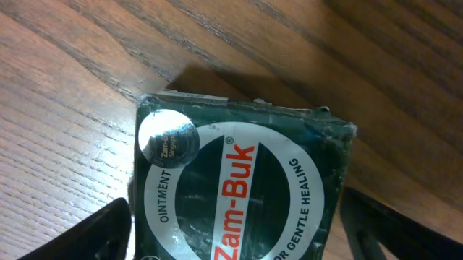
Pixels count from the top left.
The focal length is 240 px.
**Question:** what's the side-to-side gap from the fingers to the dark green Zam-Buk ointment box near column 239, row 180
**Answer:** I'd say 0.003 m right.

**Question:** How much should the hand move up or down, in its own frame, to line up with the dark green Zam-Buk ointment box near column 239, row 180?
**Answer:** A correction of 0.029 m up.

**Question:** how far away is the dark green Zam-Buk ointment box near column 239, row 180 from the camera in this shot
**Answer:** It's about 0.069 m away.

